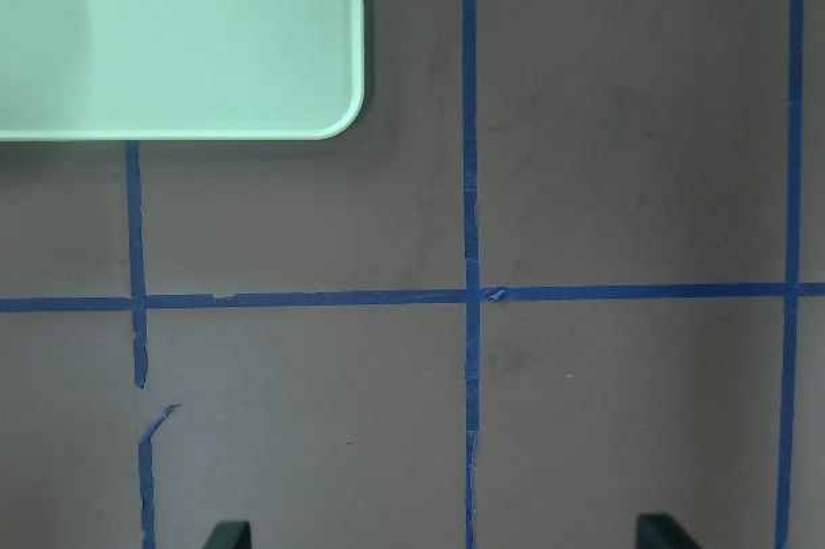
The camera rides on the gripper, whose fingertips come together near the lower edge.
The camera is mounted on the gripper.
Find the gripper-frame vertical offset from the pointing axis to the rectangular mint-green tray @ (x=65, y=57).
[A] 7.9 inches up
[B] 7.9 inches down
A

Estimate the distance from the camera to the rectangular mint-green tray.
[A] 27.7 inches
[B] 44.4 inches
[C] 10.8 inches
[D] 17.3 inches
D

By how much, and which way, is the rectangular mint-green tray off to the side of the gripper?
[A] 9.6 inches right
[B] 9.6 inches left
B

